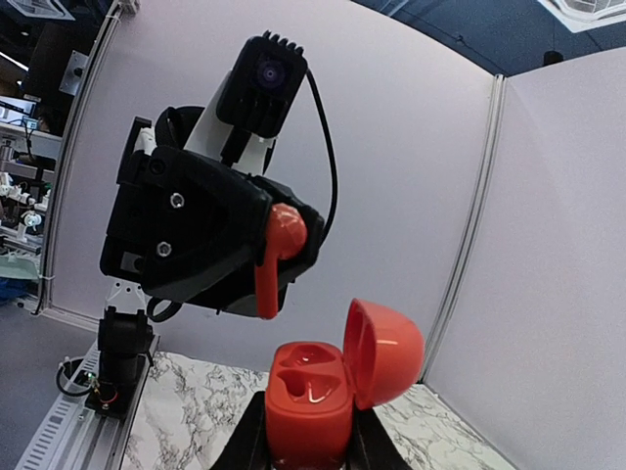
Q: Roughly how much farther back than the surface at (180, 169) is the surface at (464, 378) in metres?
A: 0.618 meters
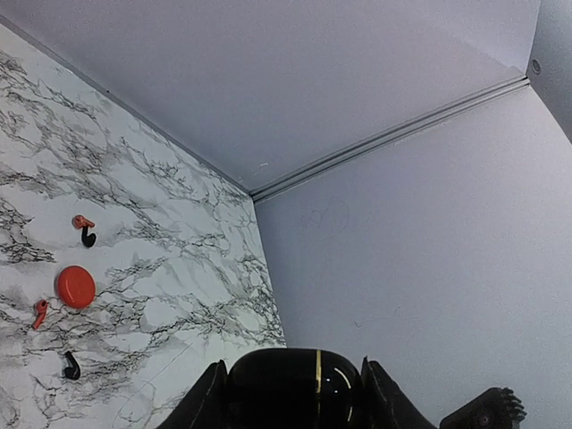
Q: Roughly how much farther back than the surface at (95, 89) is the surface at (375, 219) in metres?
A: 0.356 meters
